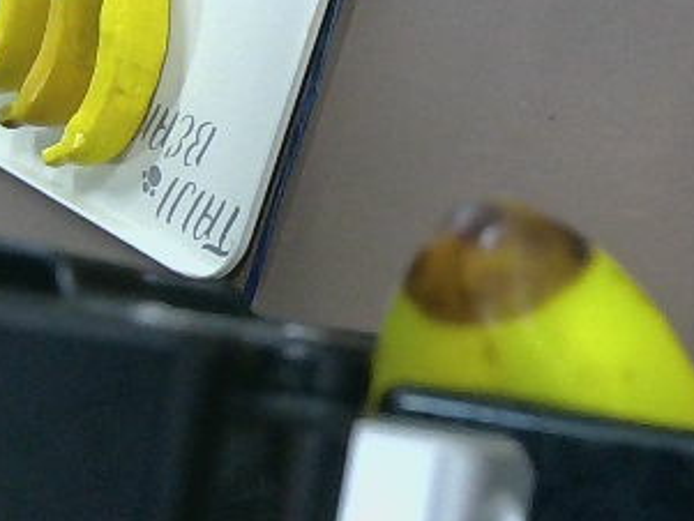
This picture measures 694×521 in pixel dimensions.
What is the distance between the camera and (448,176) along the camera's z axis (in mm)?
506

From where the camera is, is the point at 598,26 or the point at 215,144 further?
the point at 215,144

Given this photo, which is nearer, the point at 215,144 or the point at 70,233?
the point at 215,144

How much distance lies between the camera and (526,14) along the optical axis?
1.589ft

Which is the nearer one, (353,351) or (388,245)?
(353,351)

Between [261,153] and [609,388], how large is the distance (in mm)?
520

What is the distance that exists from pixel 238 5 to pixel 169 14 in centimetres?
6.6

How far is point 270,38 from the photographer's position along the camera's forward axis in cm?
60.9

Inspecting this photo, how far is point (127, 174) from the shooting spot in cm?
69.1

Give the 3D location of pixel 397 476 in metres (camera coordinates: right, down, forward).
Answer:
(0.003, 0.014, 0.067)

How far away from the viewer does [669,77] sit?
0.427 meters

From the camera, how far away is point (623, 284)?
0.099 m

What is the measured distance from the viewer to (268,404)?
0.061 metres

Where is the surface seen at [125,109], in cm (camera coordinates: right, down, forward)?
(-13.3, -9.2, 67.2)

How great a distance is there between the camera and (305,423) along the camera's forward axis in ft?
0.201

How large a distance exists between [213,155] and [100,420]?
58.7 centimetres

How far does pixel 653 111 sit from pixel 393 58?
0.518 ft

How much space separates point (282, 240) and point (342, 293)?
56 millimetres

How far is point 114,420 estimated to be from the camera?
5.3cm

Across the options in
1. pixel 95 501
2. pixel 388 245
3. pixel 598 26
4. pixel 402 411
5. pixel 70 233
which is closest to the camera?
pixel 95 501

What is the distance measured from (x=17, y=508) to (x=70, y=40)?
686mm

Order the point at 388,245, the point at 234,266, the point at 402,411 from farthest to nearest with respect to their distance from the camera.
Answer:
1. the point at 234,266
2. the point at 388,245
3. the point at 402,411

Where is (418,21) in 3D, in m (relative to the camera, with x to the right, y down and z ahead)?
(0.036, -0.120, 0.532)
